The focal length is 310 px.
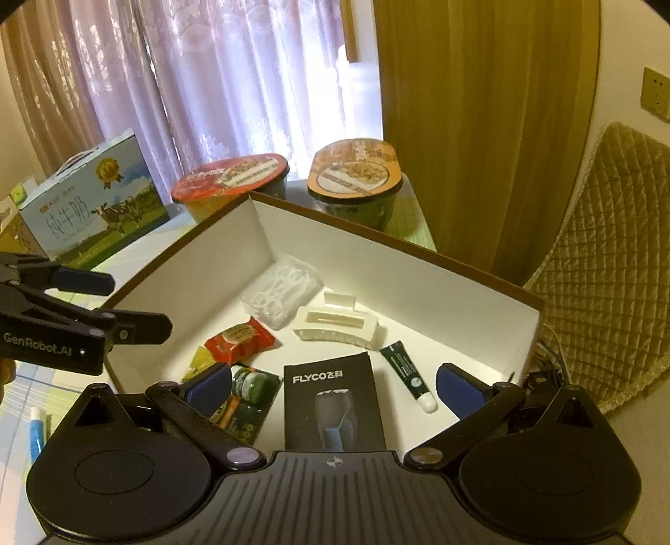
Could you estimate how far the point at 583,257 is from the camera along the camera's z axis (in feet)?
1.683

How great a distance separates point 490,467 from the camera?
4.8cm

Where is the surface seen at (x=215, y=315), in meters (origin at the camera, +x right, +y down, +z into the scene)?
(-0.150, 0.035, 0.379)

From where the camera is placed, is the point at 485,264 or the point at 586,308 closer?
the point at 586,308

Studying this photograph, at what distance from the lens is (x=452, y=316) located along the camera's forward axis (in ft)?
0.885

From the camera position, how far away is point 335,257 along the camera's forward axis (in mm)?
330

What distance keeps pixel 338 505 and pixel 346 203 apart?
35.1 centimetres

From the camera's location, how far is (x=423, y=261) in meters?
0.251

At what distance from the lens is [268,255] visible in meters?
0.421

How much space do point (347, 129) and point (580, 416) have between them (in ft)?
4.457

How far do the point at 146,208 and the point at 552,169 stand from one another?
88.7cm

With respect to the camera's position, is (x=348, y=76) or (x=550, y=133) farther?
(x=348, y=76)

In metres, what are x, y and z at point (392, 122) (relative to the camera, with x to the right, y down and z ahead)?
(0.109, -0.301, 0.505)

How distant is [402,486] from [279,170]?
45.4 cm

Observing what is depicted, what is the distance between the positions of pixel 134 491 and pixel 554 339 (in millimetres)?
834

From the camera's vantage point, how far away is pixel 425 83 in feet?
1.462

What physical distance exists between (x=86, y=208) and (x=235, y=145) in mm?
969

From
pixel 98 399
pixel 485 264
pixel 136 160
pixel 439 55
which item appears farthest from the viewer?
pixel 485 264

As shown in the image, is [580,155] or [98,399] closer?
[98,399]

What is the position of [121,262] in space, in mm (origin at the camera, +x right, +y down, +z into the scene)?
(-403, -49, 496)

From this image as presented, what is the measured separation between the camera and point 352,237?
0.290 meters

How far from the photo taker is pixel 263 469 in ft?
0.169

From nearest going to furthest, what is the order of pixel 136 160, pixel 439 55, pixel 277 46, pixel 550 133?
1. pixel 439 55
2. pixel 136 160
3. pixel 550 133
4. pixel 277 46
